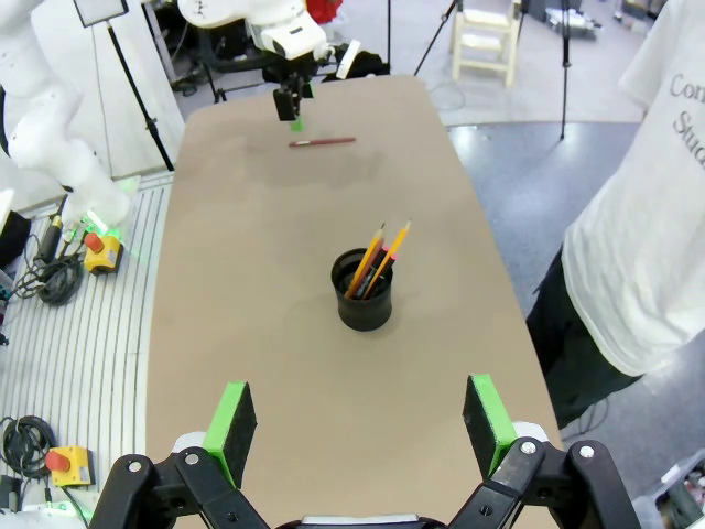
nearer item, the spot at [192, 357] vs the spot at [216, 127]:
The spot at [192, 357].
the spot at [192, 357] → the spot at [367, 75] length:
205 centimetres.
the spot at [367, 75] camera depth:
214 centimetres.
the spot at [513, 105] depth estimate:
237 centimetres.
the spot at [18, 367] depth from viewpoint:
72 centimetres.
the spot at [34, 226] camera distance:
96 centimetres.
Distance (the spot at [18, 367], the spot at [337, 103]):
103 centimetres.
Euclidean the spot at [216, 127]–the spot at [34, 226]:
70 centimetres.
